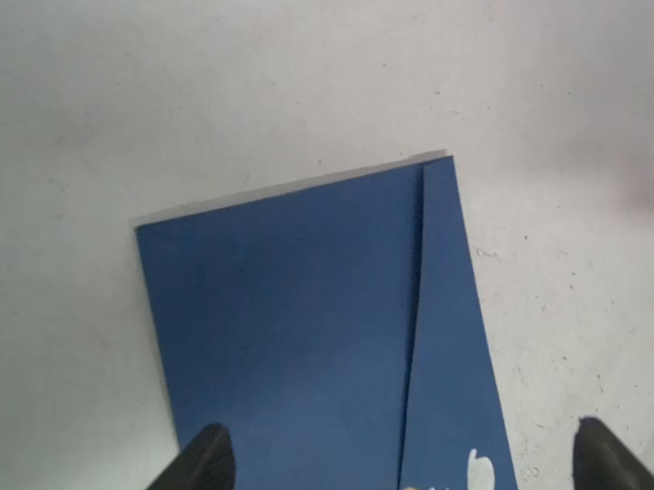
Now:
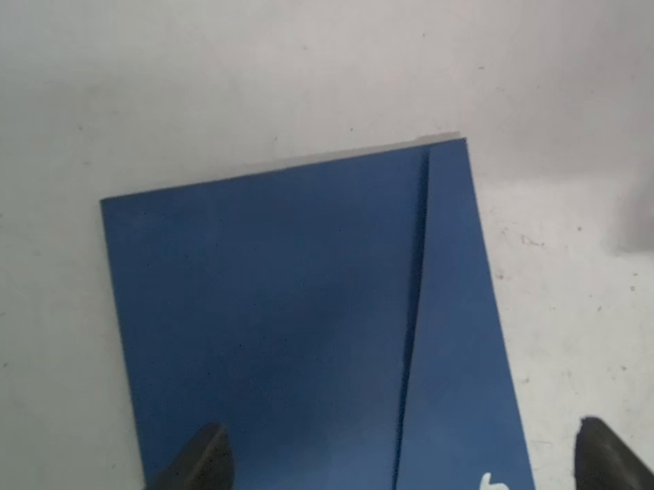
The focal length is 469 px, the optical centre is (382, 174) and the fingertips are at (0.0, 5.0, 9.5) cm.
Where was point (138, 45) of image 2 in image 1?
[105, 90]
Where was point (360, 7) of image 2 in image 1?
[325, 39]
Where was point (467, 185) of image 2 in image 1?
[455, 201]
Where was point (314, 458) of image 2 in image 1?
[327, 451]
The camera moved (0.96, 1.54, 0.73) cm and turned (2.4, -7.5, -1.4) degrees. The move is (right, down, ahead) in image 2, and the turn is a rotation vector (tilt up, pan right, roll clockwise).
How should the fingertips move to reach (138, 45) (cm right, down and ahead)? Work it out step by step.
In image 1: (105, 90)
Lens distortion: small
Without the rotation = (105, 90) rotated by (-2.4, 7.5, 1.4) degrees = (185, 109)
Disparity in y = 109 − 45 = 64 px
Pixels from centre = 109 − 174 = -65 px
Depth = (focal length × move down − pixels from centre × move ahead) / disparity = (469 × 1.54 − (-65) × 0.73) / 64 = (722.26 − (-47.45)) / 64 = 769.71 / 64 = 12.0 cm
Right of the camera ≈ -6.3 cm
Down from the camera ≈ -3.1 cm
Offset = (right, down, depth) − fingertips = (-6.3, -3.1, 12.0) − (0.0, 5.0, 9.5) = (-6.3, -8.1, 2.5) cm
Between the fingers? no
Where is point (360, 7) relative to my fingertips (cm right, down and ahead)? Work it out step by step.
In image 1: (325, 39)
Lens distortion: small
Without the rotation = (325, 39) rotated by (-2.4, 7.5, 1.4) degrees = (390, 60)
Disparity in y = 60 − 7 = 53 px
Pixels from centre = 60 − 174 = -114 px
Depth = (focal length × move down − pixels from centre × move ahead) / disparity = (469 × 1.54 − (-114) × 0.73) / 53 = (722.26 − (-83.22)) / 53 = 805.48 / 53 = 15.2 cm
Right of the camera ≈ -0.7 cm
Down from the camera ≈ -5.1 cm
Offset = (right, down, depth) − fingertips = (-0.7, -5.1, 15.2) − (0.0, 5.0, 9.5) = (-0.7, -10.1, 5.7) cm
Between the fingers? no
